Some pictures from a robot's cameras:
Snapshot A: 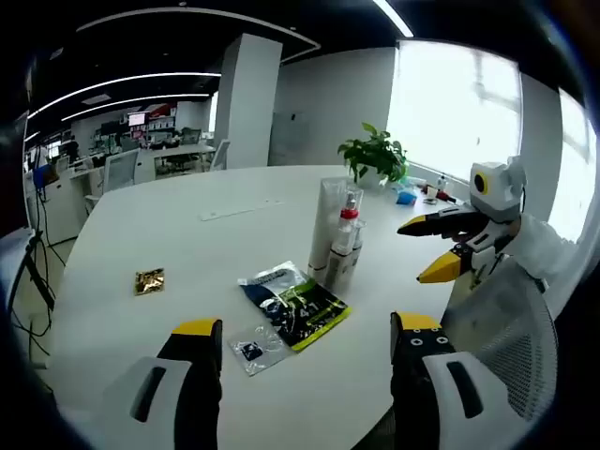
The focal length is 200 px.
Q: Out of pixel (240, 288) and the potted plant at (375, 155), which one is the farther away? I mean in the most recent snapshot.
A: potted plant at (375, 155)
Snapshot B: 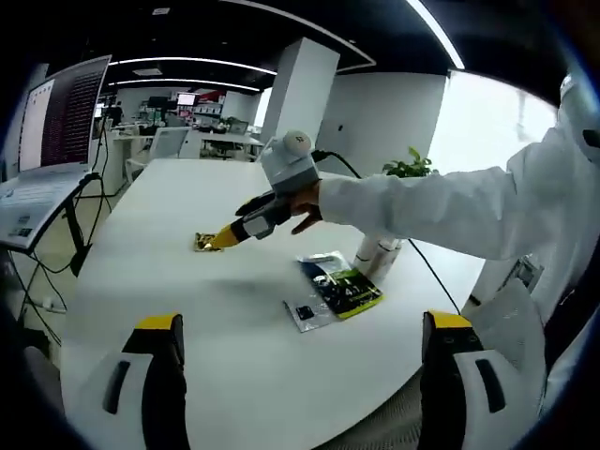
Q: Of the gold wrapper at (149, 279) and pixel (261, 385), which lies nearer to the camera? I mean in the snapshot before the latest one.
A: pixel (261, 385)
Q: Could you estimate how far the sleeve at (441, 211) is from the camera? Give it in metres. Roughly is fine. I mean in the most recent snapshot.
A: 0.18
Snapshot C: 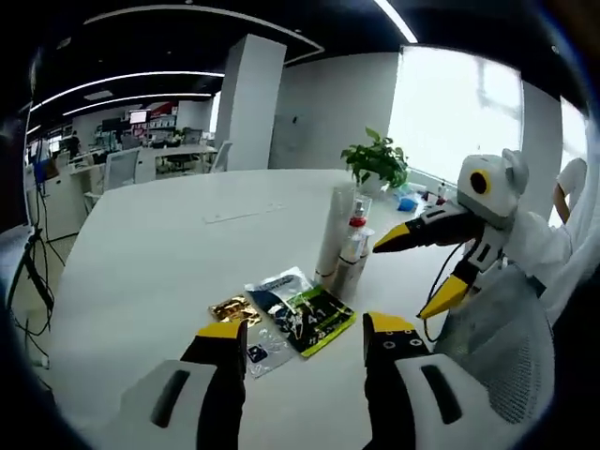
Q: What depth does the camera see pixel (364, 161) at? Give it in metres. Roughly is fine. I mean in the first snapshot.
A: 0.98
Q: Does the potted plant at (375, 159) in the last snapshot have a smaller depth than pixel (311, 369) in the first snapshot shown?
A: no
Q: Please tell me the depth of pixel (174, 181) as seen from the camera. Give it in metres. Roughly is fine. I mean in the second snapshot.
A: 0.59
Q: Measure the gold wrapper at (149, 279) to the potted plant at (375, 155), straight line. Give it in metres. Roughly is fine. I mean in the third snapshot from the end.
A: 1.04
